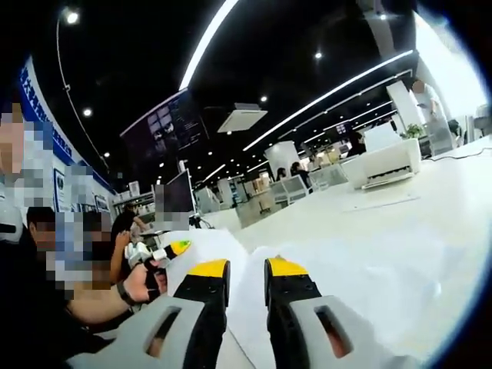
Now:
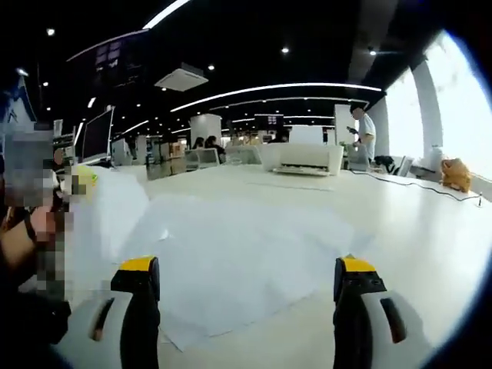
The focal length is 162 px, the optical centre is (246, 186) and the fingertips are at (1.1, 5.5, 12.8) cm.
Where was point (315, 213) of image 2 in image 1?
[410, 234]
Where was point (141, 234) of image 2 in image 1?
[247, 295]
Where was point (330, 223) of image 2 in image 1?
[424, 243]
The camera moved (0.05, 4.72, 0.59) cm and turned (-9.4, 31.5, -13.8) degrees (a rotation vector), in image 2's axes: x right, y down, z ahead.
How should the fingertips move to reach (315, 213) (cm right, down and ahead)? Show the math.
In image 1: (410, 234)
Lens distortion: too large to triangulate
Estimated depth ≈ 29.3 cm
Right of the camera ≈ 13.4 cm
Down from the camera ≈ 5.2 cm
From the fingertips = (right, down, depth) - fingertips = (13.4, 5.2, 29.3) - (1.1, 5.5, 12.8) = (12.3, -0.3, 16.5) cm
If I closed now, would that point be between the fingertips? no
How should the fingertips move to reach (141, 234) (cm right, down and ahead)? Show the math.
In image 1: (247, 295)
Lens distortion: too large to triangulate
Estimated depth ≈ 20.8 cm
Right of the camera ≈ -16.6 cm
Down from the camera ≈ 7.6 cm
From the fingertips = (right, down, depth) - fingertips = (-16.6, 7.6, 20.8) - (1.1, 5.5, 12.8) = (-17.7, 2.1, 8.0) cm
If I closed now, would that point be between the fingertips? no
